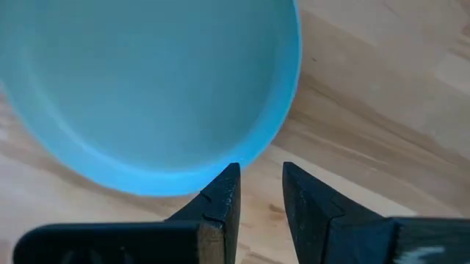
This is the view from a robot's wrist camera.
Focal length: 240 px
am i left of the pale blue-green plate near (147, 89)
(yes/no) No
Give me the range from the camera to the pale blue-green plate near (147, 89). Approx. 16.7 cm
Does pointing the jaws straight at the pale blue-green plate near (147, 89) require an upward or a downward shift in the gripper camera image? Up
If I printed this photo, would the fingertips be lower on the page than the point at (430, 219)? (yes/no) No
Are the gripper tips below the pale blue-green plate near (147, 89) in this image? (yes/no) Yes
